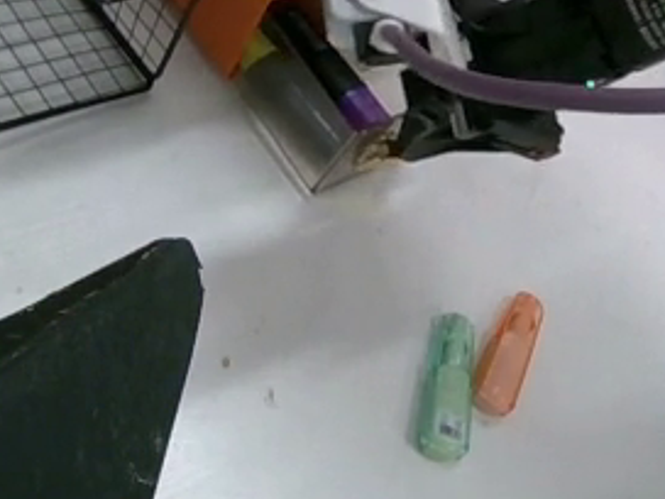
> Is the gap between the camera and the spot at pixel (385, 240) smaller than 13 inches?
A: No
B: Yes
A: No
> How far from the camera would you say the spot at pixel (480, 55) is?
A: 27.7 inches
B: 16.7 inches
B: 16.7 inches
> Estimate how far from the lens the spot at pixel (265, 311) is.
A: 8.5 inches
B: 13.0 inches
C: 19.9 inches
C: 19.9 inches
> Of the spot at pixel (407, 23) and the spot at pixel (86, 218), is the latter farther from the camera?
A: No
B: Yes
B: Yes
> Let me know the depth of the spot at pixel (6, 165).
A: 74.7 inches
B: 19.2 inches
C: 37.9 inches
B: 19.2 inches
